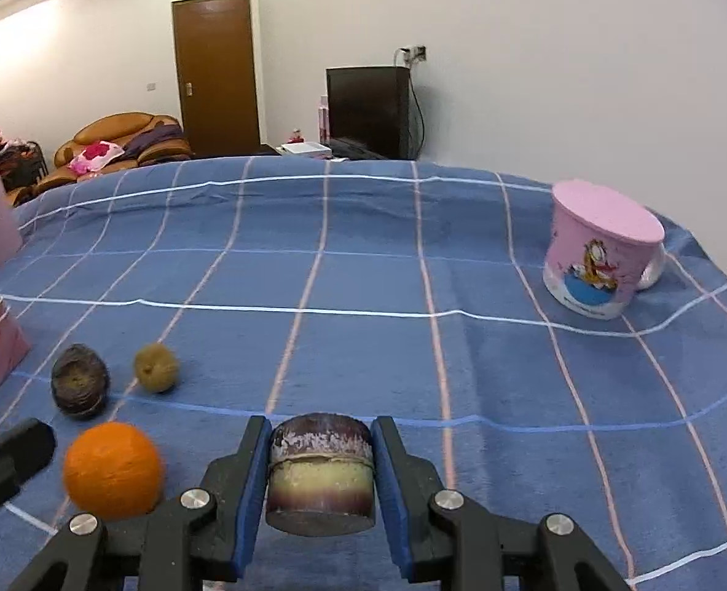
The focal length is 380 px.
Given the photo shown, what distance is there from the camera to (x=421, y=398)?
18.9 cm

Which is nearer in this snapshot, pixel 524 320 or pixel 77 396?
pixel 77 396

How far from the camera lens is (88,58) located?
2630 millimetres

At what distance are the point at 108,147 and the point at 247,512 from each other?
3.740 meters

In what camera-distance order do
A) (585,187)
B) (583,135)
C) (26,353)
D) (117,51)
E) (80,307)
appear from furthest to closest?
(117,51) > (583,135) > (585,187) > (80,307) > (26,353)

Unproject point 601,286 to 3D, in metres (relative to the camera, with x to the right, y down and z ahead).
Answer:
(0.185, -0.011, 0.250)

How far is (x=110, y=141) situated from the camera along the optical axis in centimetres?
290.1

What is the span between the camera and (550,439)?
0.557 feet

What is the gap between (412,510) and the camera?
0.073 m

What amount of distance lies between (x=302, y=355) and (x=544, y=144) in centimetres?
112.5

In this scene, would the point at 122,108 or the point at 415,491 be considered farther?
the point at 122,108

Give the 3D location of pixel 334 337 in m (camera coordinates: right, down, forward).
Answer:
(-0.018, 0.026, 0.233)

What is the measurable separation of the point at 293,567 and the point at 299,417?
0.221 feet

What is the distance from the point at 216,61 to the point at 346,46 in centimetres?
239.1

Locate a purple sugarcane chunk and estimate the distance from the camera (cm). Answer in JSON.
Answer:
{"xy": [319, 478], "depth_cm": 9.1}

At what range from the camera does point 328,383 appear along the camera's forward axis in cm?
20.0

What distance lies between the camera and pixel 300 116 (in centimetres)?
295.8

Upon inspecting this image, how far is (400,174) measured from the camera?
0.367 meters
